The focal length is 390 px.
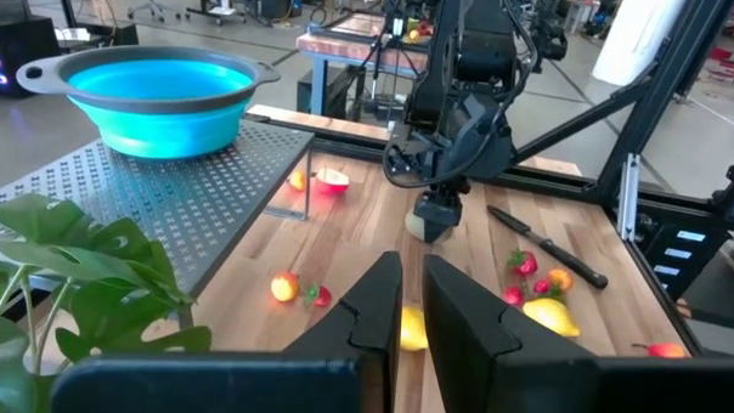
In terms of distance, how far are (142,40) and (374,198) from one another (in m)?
4.228

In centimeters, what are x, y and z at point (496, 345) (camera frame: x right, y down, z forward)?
(2.0, 2.1, 6.0)

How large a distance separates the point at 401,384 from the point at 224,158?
0.305 meters

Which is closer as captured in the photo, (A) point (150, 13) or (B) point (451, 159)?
(B) point (451, 159)

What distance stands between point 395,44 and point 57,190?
4.969 ft

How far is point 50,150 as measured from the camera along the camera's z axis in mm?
2263

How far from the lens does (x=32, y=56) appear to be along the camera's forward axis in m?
2.830

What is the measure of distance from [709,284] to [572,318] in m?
2.129

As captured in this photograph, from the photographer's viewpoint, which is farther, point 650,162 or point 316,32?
point 650,162

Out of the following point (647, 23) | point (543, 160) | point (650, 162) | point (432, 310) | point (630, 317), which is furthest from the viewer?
point (647, 23)

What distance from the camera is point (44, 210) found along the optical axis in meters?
0.205

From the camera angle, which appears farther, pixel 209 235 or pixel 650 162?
pixel 650 162

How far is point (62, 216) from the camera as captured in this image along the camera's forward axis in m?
0.210

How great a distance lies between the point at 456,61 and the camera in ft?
1.401

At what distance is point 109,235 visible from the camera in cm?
23.0

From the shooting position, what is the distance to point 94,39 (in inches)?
138.07

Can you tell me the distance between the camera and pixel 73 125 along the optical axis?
8.318 feet

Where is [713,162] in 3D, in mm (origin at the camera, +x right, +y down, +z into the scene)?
(2693, -345, 2969)

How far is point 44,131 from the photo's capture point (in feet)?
7.969

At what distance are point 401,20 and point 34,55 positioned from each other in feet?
9.217

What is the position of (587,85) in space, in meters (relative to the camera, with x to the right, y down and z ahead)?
(2.420, -1.327, 4.244)

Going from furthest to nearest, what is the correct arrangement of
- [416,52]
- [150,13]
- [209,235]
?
[150,13]
[416,52]
[209,235]

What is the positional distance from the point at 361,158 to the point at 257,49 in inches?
149.84
